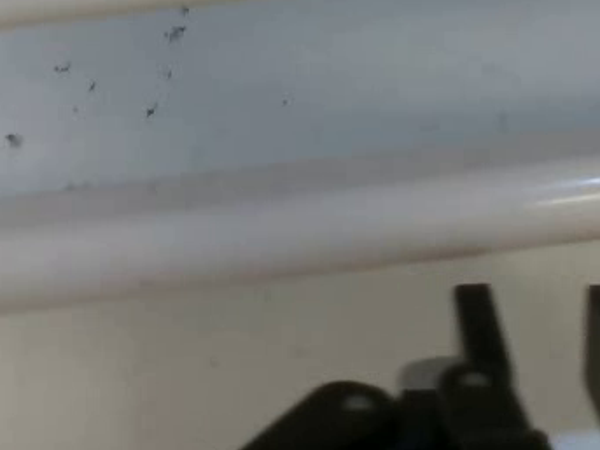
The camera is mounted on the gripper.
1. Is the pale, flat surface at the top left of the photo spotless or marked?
Marked with dark specks
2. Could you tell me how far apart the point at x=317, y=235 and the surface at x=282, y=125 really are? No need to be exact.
0.14 m.
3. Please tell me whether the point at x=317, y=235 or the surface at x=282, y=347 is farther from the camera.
The surface at x=282, y=347.
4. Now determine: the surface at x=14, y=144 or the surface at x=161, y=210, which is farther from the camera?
The surface at x=14, y=144.
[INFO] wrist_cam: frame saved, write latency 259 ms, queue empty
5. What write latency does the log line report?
The log line reports a write latency of 259 ms.
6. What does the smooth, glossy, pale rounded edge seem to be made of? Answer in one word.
Plastic
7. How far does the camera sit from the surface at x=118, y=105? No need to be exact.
0.32 m.
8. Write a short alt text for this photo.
Dark gripper near a pale, rounded edge
